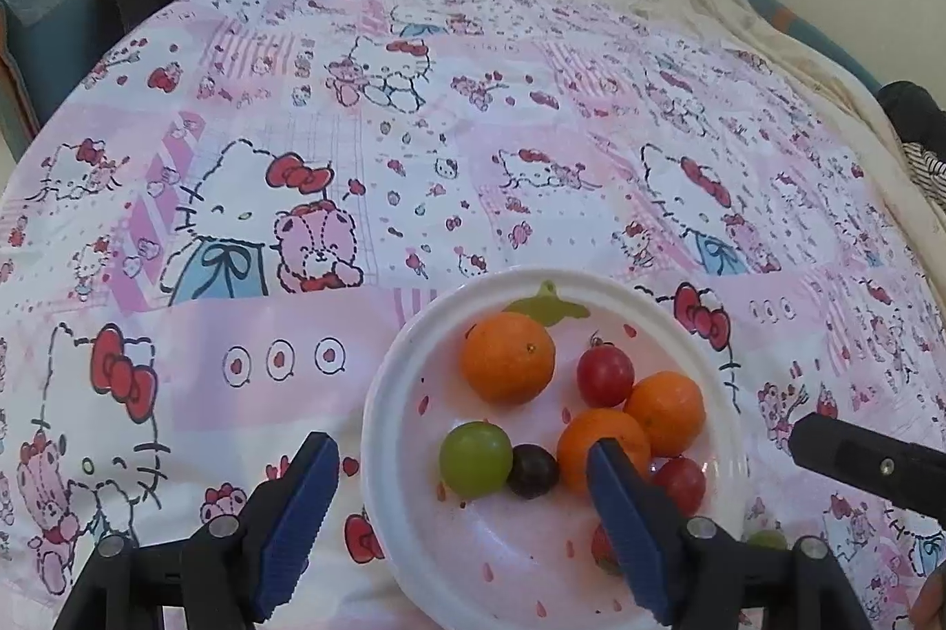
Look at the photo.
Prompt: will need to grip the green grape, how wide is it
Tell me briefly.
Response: The estimated width of the green grape is 3.1 centimeters.

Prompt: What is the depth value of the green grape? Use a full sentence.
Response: The camera sees the green grape at a depth of 16.8 centimeters.

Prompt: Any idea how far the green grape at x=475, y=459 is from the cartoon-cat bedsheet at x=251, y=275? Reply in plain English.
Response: Straight-line distance, the green grape to the cartoon-cat bedsheet: 13.4 centimeters.

